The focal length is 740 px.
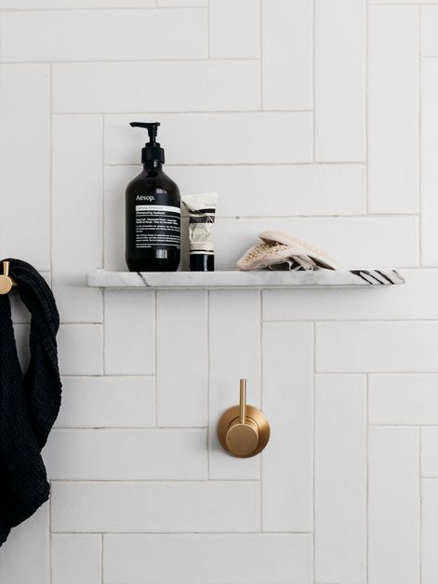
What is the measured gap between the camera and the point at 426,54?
1183 millimetres

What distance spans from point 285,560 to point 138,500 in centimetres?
25

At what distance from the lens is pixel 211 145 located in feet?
3.86

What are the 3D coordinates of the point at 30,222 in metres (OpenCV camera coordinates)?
(-0.30, -0.11, 1.17)

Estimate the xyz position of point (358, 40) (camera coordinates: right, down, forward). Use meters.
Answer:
(0.22, -0.40, 1.18)

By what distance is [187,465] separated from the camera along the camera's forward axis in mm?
1170

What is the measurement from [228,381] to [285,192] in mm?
313

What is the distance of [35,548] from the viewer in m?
1.16

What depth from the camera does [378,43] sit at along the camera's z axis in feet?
3.89

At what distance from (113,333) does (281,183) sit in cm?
36

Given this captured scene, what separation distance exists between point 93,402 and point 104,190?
338 mm

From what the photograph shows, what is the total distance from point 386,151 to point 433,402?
0.40 meters

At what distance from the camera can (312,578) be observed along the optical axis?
3.83 feet

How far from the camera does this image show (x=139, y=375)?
3.85 feet

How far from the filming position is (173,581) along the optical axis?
116cm

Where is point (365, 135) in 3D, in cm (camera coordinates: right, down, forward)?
(23, -25, 118)

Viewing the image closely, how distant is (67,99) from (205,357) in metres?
0.46

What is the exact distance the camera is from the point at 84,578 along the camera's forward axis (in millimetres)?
1162
